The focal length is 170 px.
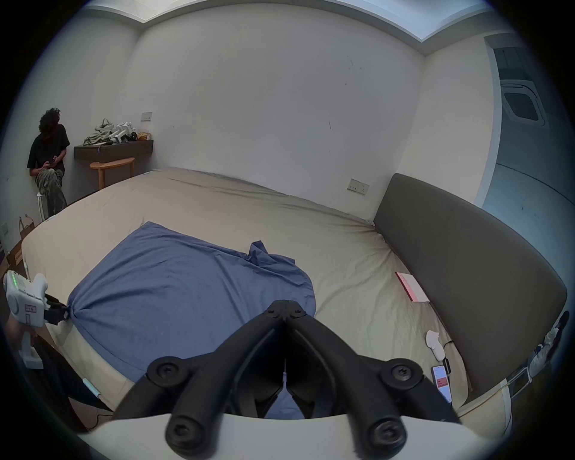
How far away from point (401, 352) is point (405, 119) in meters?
1.61

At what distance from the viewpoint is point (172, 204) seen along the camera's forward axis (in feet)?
2.44

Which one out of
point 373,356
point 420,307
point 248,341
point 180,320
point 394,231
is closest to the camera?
point 248,341

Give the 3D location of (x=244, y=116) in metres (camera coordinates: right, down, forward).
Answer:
(-0.344, -0.909, 1.131)

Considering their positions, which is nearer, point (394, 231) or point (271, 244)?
point (271, 244)

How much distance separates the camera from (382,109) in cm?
101.0

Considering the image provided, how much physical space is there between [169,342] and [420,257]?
1116 mm

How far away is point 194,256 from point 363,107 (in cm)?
149.3

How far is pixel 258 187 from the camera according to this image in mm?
1333

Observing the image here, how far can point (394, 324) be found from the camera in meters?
0.46

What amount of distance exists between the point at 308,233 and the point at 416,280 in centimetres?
67.3

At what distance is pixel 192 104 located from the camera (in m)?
1.07

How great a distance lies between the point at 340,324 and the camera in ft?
1.43

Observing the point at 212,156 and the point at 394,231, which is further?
the point at 212,156

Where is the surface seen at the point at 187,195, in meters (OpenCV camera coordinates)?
(-0.598, -0.208, 0.886)

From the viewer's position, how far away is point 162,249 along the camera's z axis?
18.78 inches

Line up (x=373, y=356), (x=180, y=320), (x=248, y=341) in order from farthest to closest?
1. (x=373, y=356)
2. (x=180, y=320)
3. (x=248, y=341)

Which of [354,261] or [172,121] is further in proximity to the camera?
[172,121]

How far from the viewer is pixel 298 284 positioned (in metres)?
0.53

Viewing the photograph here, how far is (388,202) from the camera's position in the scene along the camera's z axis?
1.21 meters

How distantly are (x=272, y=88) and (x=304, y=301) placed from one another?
1.43 m

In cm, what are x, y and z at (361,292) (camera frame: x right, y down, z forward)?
(28.0, 23.7, 57.8)

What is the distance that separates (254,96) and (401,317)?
164.2cm
